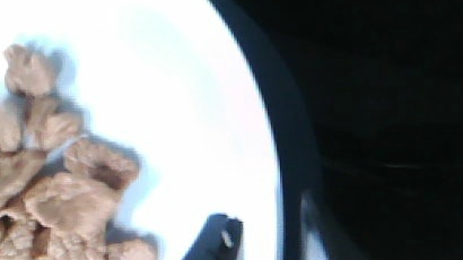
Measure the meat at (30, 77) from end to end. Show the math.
Physical size ≈ 1.5 cm
Edge pixels: (30, 51), (30, 95)
Size in pixels = 95 − 51 = 44 px
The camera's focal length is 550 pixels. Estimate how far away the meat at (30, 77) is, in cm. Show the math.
Distance from the camera = focal length × physical size / size in pixels = 550 × 1.5 / 44 = 18.8 cm
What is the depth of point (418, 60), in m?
0.151
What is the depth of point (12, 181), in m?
0.171
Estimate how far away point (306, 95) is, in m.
0.160
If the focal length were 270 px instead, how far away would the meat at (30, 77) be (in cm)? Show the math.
Distance from the camera = focal length × physical size / size in pixels = 270 × 1.5 / 44 = 9.2 cm
